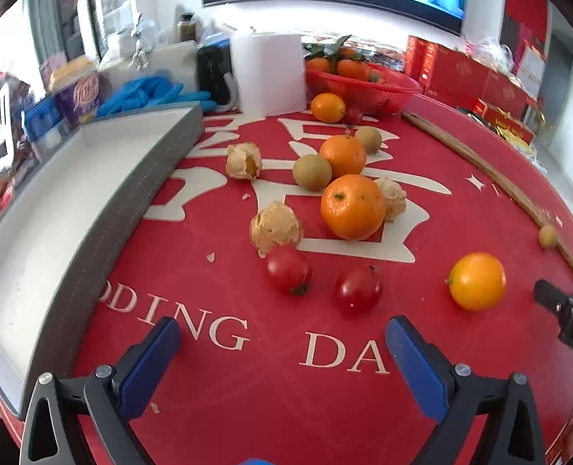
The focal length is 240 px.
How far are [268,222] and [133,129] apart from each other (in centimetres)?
23.4

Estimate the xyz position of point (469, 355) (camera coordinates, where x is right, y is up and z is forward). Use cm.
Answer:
(10.3, -6.6, 9.4)

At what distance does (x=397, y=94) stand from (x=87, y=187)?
0.343 metres

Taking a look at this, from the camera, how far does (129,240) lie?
0.466ft

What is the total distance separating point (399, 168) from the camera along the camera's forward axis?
195 mm

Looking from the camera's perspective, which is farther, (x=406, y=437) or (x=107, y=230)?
(x=107, y=230)

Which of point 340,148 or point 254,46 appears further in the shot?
point 254,46

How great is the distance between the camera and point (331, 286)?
0.124 meters

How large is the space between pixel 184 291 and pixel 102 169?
0.613ft

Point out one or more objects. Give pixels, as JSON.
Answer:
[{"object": "gray tray", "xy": [30, 232]}]

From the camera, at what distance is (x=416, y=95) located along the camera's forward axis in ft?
1.197

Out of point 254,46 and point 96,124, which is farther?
point 96,124

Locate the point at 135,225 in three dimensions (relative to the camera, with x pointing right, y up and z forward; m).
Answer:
(-0.105, 0.007, 0.147)

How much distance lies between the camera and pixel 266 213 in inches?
4.95

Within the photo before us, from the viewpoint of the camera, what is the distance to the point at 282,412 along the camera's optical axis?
0.084 metres

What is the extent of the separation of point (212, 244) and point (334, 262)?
72mm

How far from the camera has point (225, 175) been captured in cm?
18.3

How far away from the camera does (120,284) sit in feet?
0.396
